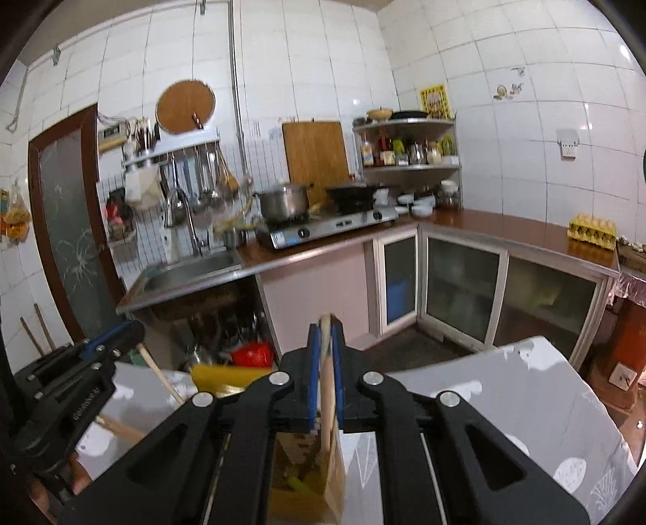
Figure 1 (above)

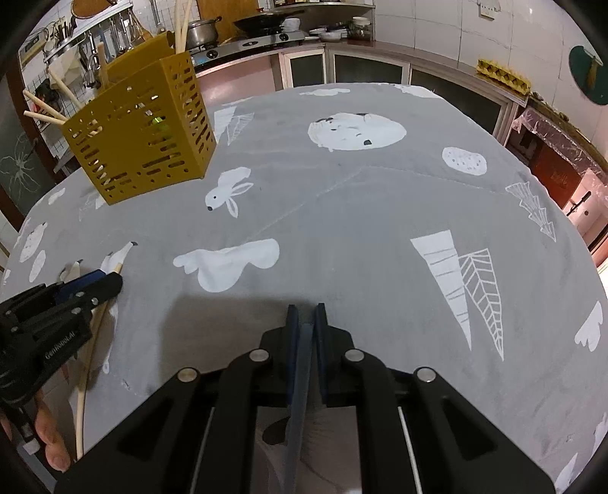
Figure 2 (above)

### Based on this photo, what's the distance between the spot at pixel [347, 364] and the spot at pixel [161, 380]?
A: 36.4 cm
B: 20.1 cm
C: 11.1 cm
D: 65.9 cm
C

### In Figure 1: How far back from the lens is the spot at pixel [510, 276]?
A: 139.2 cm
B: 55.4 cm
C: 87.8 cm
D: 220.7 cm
C

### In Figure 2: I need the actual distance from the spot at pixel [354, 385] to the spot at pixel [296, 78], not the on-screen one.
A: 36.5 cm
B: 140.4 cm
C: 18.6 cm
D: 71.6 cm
B

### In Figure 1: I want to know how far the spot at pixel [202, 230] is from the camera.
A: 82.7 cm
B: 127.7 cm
B

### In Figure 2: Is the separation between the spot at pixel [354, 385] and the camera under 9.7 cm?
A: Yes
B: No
A

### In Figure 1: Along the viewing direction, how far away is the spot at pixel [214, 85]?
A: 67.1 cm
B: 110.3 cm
B

